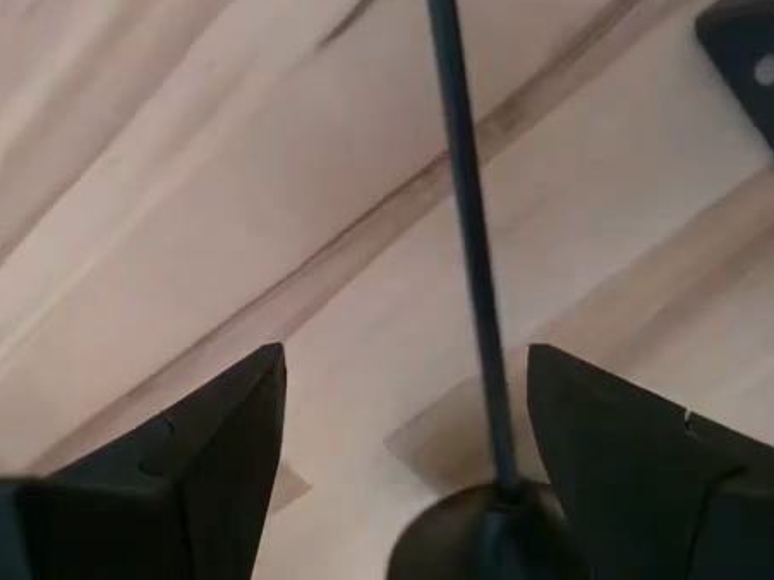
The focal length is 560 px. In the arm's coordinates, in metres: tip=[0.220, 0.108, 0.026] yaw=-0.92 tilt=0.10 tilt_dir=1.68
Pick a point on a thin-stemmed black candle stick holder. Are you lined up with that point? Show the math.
Thin-stemmed black candle stick holder: pixel (476, 256)
Going straight down, the gripper lands at: (411, 305)
Offset right in the image ≈ 0.016 m
Offset up in the image ≈ 0.014 m
Image right, in the arm's axes = (cos(yaw), sin(yaw)) = (cos(-0.92), sin(-0.92)) = (0.606, -0.796)
Image up, in the arm's axes = (-sin(yaw), cos(yaw)) = (0.796, 0.606)
Move = offset right × image right + offset up × image up = 0.016 × (0.606, -0.796) + 0.014 × (0.796, 0.606) = (0.021, -0.004) m
Target = tip + move = (0.220, 0.108) + (0.021, -0.004) = (0.241, 0.104) m
Distance to move = √(0.021² + (-0.004)²) = 0.021 m
Lined up (within 0.02 m)? 0.021 ≥ 0.02, so no
